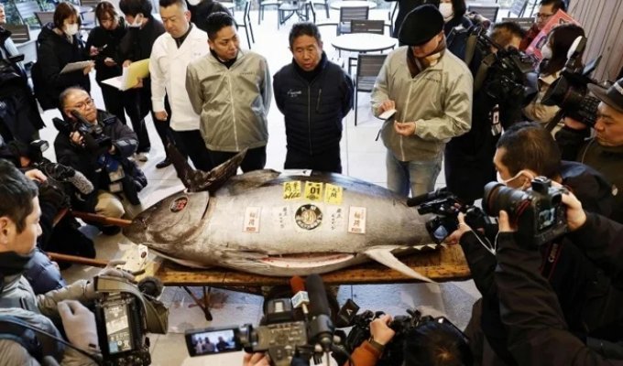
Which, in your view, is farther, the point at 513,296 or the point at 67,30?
the point at 67,30

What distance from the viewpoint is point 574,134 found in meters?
2.29

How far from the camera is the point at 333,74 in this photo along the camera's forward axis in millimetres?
2762

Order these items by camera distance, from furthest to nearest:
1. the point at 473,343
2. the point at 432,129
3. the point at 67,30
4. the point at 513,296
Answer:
the point at 67,30 > the point at 432,129 > the point at 473,343 > the point at 513,296

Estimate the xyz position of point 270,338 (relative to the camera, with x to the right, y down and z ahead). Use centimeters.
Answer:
(-10, 39, 115)

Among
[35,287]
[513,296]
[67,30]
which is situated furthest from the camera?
[67,30]

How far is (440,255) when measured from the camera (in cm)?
245

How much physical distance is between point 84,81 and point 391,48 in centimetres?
350

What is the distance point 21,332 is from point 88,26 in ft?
22.3

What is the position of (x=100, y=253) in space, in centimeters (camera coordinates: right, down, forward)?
(-149, 50, 324)

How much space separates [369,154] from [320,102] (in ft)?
5.86

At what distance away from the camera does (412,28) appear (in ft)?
7.87

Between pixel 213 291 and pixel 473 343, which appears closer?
pixel 473 343

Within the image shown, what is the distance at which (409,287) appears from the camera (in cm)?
284

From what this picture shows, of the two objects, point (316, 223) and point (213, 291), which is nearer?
point (316, 223)

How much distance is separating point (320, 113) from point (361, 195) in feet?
2.11

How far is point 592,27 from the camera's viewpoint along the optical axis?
3.60 metres

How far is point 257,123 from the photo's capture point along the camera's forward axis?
3.01 meters

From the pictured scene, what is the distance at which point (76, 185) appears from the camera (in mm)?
2824

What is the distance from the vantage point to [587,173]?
63.7 inches

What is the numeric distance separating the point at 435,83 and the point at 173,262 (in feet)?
5.64

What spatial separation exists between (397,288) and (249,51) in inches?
69.3

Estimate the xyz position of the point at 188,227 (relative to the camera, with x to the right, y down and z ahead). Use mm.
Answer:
(-637, 230, 2375)
